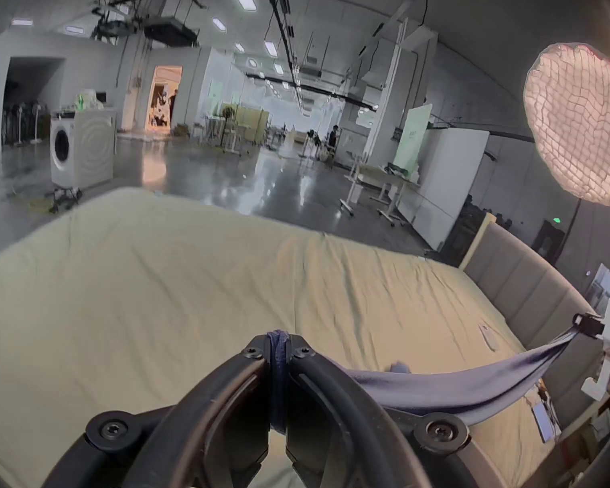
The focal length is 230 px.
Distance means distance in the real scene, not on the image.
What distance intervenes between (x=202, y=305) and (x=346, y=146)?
726.0 centimetres

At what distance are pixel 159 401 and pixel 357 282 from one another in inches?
26.43

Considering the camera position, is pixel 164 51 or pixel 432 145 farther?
pixel 164 51

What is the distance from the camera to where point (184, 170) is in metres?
3.041

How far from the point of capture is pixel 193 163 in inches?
138.12

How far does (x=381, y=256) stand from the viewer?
103.7 cm

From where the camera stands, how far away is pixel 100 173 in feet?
5.495

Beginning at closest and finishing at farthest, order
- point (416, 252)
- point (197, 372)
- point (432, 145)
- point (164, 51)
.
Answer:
point (197, 372) → point (416, 252) → point (432, 145) → point (164, 51)

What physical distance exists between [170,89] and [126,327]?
7971 millimetres

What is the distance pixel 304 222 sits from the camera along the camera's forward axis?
252.3 cm

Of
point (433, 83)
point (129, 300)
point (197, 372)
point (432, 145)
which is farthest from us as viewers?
point (433, 83)

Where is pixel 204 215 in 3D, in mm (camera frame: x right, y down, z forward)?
(-416, -120, 879)

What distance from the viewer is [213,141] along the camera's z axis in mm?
5677

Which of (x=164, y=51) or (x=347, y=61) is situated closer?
(x=164, y=51)

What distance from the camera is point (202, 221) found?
0.822 m

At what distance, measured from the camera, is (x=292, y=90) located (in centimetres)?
616.9

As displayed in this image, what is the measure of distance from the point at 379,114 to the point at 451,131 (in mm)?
3161

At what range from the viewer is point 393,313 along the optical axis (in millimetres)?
675

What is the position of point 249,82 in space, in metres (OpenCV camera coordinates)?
(-1.650, -5.220, 5.975)

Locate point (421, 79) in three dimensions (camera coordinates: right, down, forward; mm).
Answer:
(3339, -4397, 4672)

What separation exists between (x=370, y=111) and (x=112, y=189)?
24.367ft

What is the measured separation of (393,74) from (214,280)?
678.2cm

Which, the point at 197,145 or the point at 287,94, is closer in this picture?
the point at 197,145
